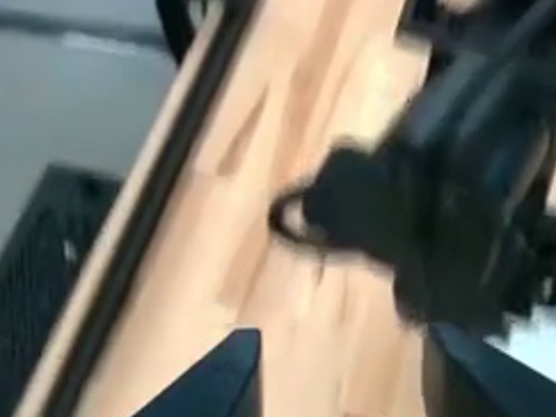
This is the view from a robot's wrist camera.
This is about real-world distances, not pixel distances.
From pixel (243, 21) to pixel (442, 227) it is 0.521 metres.
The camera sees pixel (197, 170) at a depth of 0.659 metres.
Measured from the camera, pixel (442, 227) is 0.263 metres away.
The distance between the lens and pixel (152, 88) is 1.860 metres.
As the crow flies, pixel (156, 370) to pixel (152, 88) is 1.380 metres.
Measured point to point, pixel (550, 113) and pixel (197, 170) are 0.428 metres apart.
